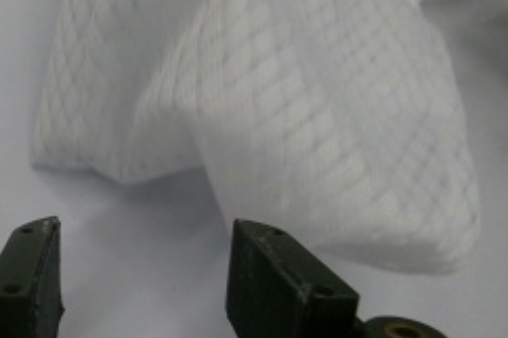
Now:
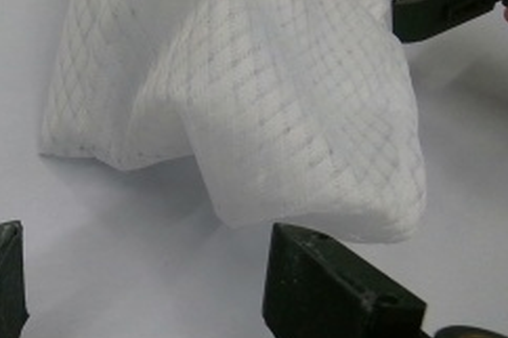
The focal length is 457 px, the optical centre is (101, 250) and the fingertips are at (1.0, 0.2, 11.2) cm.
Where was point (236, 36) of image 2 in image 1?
[255, 32]
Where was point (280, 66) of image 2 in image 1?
[306, 66]
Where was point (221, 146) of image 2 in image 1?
[238, 164]
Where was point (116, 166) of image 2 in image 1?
[116, 179]
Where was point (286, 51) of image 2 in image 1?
[313, 48]
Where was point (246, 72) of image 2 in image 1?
[268, 76]
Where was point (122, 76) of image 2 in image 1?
[123, 78]
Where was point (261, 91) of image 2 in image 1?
[285, 98]
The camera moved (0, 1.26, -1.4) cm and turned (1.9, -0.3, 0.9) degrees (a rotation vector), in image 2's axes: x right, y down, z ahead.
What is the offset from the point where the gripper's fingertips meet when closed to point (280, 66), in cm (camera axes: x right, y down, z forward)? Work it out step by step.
Same point in image 1: (306, 66)
Lens distortion: small
Without the rotation = (306, 66) rotated by (-1.9, 0.3, -0.9) degrees = (303, 80)
Shift in x = 303 - 280 = 23 px
Pixels from centre = 303 - 101 = 202 px
Depth = (focal length · move right - pixels from centre · move ahead) / shift = (457 · 0 - 202 · (-1.4)) / 23 = (0 - (-282.8)) / 23 = 282.8 / 23 = 12.3 cm
Right of the camera = (x - centre x) · depth / focal length = (280 - 101) · 12.3 / 457 = 4.8 cm
Down from the camera = (y - centre y) · depth / focal length = (66 - 250) · 12.3 / 457 = -5.0 cm
Offset = (right, down, depth) - fingertips = (4.8, -5.0, 12.3) - (1.0, 0.2, 11.2) = (3.8, -5.2, 1.1) cm
Would the fingertips close on that exact spot? no
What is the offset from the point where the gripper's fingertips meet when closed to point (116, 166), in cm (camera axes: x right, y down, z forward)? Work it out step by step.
Same point in image 1: (116, 179)
Lens distortion: small
Without the rotation = (116, 179) rotated by (-1.9, 0.3, -0.9) degrees = (117, 194)
Shift in y = 194 - 166 = 28 px
Pixels from centre = 194 - 250 = -56 px
Depth = (focal length · move down - pixels from centre · move ahead) / shift = (457 · 1.26 - (-56) · (-1.4)) / 28 = (575.82 - 78.4) / 28 = 497.42 / 28 = 17.8 cm
Right of the camera = (x - centre x) · depth / focal length = (116 - 101) · 17.8 / 457 = 0.6 cm
Down from the camera = (y - centre y) · depth / focal length = (166 - 250) · 17.8 / 457 = -3.3 cm
Offset = (right, down, depth) - fingertips = (0.6, -3.3, 17.8) - (1.0, 0.2, 11.2) = (-0.4, -3.5, 6.6) cm
Would the fingertips close on that exact spot? no
